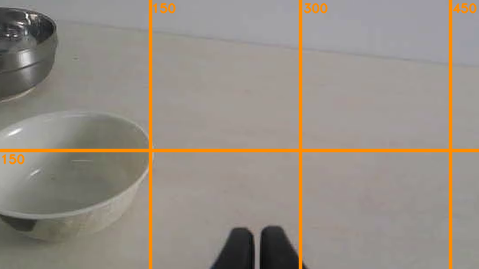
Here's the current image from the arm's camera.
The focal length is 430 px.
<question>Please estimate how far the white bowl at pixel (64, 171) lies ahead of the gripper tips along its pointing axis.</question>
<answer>About 252mm along the axis.</answer>
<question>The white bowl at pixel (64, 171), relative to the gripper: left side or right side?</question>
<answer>Hmm, left.</answer>
